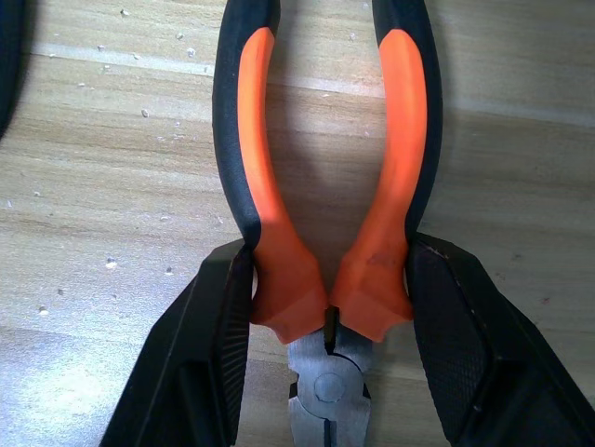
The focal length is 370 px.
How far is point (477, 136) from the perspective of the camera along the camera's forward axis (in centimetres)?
10.8

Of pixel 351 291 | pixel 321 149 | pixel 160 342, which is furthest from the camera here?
pixel 321 149

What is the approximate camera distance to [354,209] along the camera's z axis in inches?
4.21

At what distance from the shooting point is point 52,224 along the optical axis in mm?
108

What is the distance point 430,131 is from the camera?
0.088 m

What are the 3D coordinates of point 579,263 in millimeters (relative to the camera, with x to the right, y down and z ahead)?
(87, 12, 111)

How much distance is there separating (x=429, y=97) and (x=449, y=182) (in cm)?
3.0

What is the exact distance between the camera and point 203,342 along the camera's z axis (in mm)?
62

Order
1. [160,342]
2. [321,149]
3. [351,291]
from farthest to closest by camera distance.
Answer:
1. [321,149]
2. [351,291]
3. [160,342]

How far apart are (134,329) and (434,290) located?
0.085 metres

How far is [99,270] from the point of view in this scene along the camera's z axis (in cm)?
10.8

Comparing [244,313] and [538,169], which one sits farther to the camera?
[538,169]

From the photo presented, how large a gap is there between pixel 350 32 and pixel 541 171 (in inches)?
2.78

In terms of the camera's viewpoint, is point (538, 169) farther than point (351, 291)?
Yes

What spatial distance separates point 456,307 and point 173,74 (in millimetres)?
97

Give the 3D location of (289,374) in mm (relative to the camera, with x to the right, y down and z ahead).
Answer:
(-1, 45, 108)

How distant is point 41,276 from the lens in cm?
10.7

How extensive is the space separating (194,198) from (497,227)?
0.091m

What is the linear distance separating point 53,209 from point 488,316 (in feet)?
0.381

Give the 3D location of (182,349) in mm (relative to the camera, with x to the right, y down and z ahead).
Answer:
(-18, 21, 61)

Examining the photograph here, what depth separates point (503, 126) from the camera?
0.357 ft

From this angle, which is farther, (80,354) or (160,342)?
(80,354)

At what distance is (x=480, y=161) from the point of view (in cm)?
10.8
